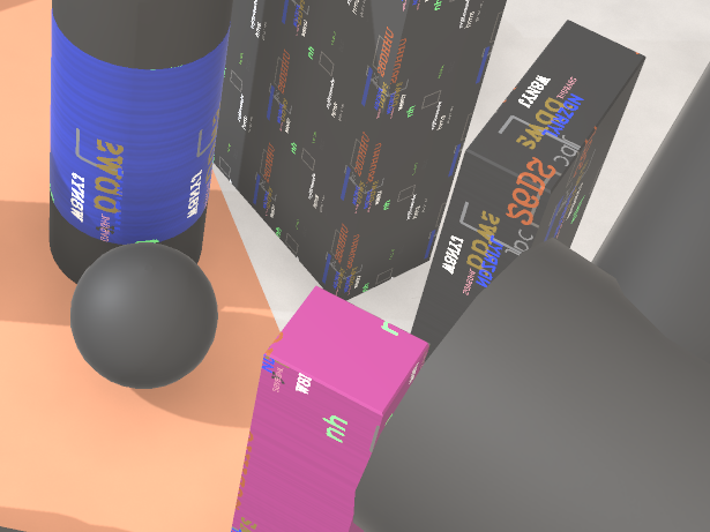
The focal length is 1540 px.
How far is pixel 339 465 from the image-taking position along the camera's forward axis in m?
0.543

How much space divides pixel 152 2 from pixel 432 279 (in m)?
0.157

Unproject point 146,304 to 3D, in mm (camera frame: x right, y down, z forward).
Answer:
(-91, 17, 665)

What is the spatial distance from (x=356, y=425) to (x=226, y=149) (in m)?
0.302

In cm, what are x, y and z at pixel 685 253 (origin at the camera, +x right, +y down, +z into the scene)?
(7.2, -0.3, 33.4)

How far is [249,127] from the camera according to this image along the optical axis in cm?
76.6

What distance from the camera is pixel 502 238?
0.588m

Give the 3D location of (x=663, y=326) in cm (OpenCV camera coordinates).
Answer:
(6.5, 1.3, 32.5)

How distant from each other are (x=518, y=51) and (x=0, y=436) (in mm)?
401

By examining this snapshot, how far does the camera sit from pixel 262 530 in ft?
1.957

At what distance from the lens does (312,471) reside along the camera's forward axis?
0.554 m

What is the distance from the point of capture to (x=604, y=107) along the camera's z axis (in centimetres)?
59.6

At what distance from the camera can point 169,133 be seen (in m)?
0.666

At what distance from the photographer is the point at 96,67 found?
0.636m

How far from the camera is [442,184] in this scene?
0.743 meters
